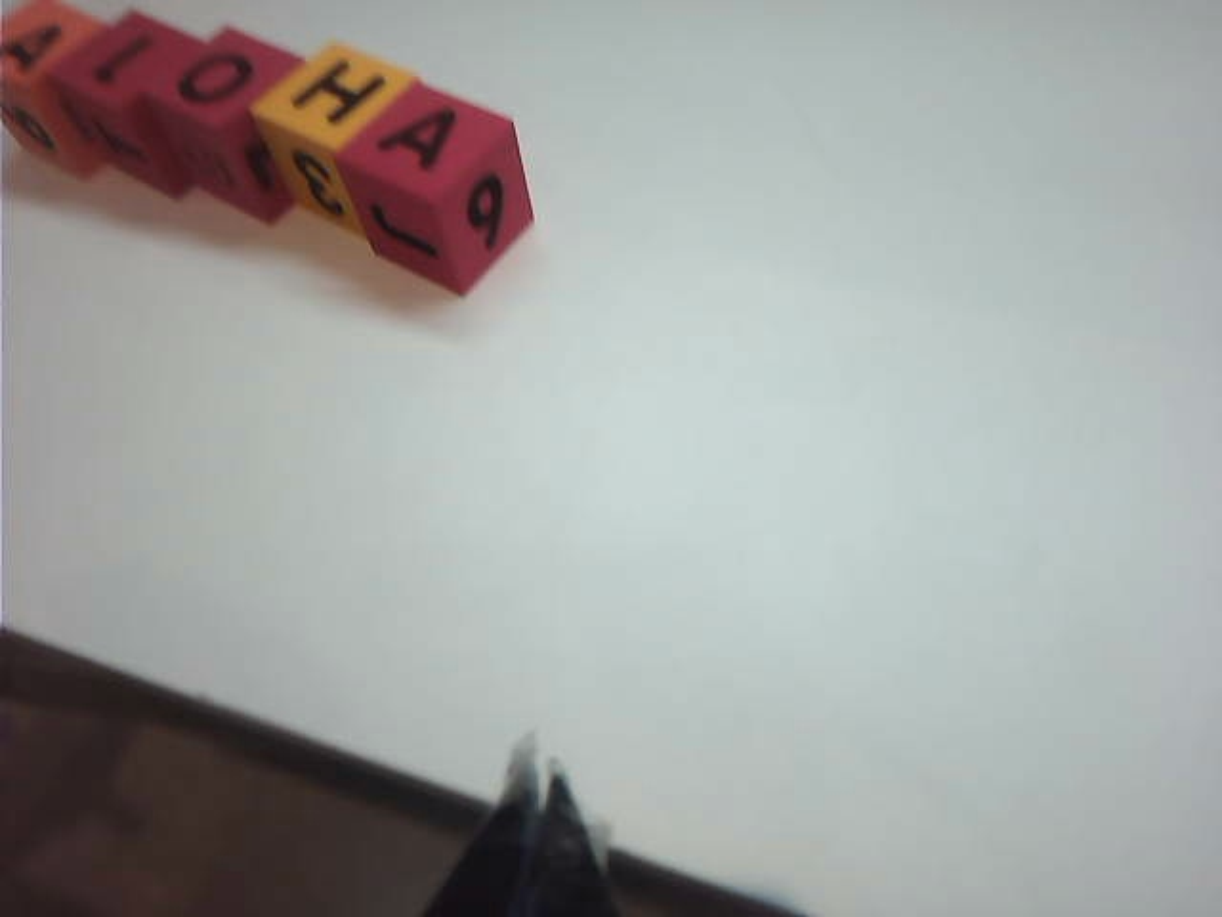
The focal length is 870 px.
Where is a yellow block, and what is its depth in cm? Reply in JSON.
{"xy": [319, 106], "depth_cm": 34.8}
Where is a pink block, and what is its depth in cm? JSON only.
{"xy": [434, 180], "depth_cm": 32.2}
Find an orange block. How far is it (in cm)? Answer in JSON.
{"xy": [44, 29], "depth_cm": 38.9}
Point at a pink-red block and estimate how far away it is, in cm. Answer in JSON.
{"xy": [104, 81], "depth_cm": 36.6}
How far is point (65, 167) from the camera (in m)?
0.408
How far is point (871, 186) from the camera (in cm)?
37.7
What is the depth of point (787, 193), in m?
0.378
